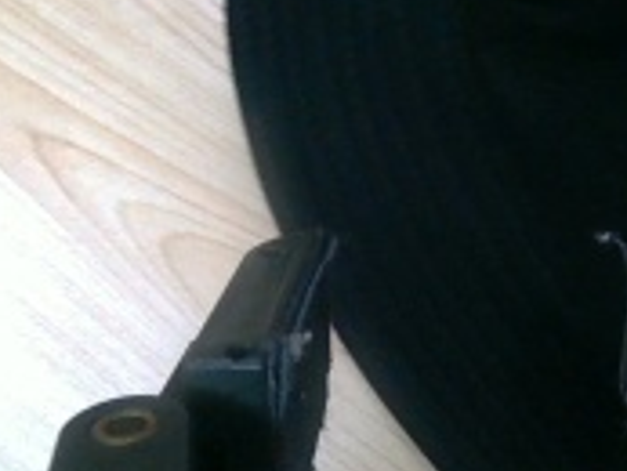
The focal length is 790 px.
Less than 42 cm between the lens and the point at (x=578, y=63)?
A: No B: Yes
B
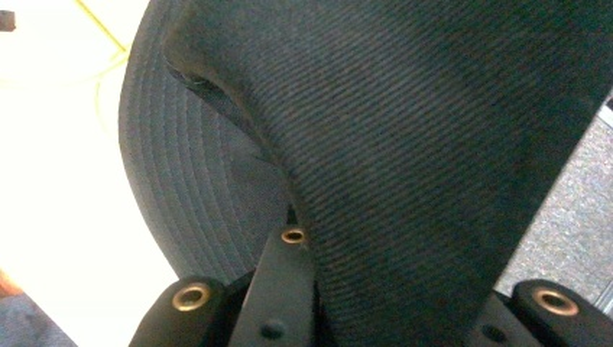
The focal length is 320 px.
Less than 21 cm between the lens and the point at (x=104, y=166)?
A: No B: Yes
A
